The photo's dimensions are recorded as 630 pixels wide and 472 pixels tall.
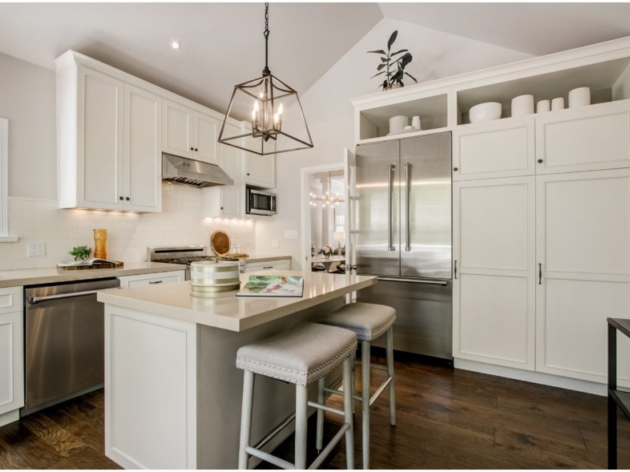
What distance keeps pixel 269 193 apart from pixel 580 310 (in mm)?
3428

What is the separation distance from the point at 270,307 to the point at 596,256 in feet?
8.38

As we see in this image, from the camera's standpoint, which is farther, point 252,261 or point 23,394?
point 252,261

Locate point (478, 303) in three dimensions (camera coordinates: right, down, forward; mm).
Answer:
(1385, 570, 2952)

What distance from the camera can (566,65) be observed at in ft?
8.74

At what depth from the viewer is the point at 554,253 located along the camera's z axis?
2681mm

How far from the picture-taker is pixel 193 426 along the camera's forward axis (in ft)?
4.44

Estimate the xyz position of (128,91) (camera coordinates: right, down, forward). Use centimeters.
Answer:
(-162, -125, 294)

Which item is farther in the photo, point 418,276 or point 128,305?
point 418,276

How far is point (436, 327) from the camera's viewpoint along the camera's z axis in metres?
3.11

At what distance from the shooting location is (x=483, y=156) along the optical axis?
291cm

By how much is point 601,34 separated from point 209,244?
4046 mm

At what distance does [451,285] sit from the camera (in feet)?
9.98

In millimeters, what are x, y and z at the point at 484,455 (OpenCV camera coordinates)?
(885, 1151, 1818)

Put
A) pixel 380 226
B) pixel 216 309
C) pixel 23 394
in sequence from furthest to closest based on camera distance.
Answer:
pixel 380 226 → pixel 23 394 → pixel 216 309

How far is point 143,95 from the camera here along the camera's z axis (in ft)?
10.1

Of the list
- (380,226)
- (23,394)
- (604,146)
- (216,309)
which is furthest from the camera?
(380,226)

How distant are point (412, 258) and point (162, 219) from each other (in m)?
2.55

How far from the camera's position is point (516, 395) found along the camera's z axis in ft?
8.36

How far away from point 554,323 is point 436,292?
879 millimetres

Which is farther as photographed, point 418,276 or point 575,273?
point 418,276

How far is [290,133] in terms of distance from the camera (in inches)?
182

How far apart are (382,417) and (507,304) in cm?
144
